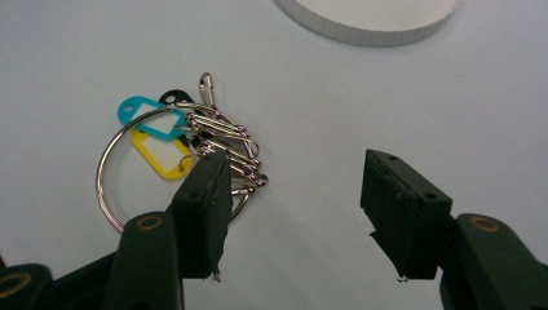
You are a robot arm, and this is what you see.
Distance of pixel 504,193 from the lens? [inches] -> 6.9in.
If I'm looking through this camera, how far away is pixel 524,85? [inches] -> 8.2in.
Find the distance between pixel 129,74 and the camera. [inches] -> 7.7in.
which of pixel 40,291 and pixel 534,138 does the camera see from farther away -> Pixel 534,138.
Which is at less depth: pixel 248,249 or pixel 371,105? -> Pixel 248,249.
